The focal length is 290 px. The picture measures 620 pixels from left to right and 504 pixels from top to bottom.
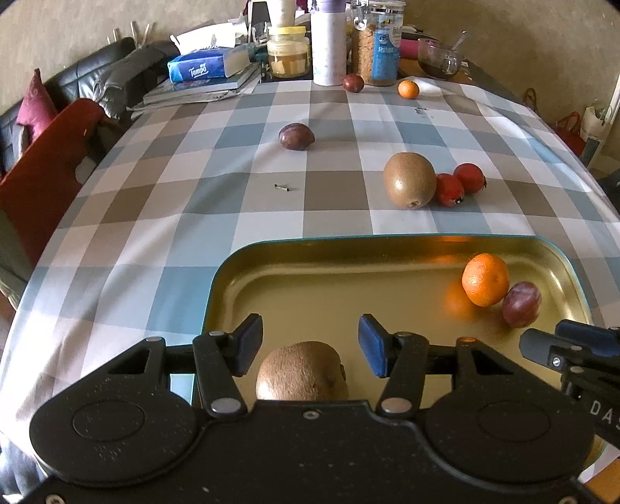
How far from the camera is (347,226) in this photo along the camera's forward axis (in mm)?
263

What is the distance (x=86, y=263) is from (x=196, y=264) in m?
0.147

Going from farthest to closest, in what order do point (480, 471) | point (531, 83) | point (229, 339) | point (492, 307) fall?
point (531, 83), point (492, 307), point (229, 339), point (480, 471)

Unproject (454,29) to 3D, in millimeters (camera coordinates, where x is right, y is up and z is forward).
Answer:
(795, 1251, 1107)

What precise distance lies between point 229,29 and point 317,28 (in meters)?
0.205

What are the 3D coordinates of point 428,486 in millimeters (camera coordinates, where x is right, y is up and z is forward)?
(20, -41, 35)

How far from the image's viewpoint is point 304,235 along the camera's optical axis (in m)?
0.259

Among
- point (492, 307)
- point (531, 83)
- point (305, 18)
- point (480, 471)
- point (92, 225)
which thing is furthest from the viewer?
point (531, 83)

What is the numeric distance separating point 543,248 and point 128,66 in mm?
996

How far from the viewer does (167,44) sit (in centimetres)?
76.4

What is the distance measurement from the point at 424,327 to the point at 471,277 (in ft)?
0.171

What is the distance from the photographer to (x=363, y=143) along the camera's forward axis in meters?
0.350

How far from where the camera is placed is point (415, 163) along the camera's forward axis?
0.250m

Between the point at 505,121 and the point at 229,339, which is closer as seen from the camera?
the point at 229,339

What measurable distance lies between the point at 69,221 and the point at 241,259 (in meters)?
0.297

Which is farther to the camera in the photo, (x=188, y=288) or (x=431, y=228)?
(x=431, y=228)

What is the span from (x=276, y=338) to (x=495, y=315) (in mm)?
175

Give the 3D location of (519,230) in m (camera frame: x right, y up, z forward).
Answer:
(0.224, 0.024, 0.255)

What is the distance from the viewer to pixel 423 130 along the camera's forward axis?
1.230ft

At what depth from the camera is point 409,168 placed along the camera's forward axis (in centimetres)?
24.9

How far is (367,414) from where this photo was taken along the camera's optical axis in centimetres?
5.7

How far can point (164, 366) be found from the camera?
0.077 m

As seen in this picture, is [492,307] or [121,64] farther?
[121,64]
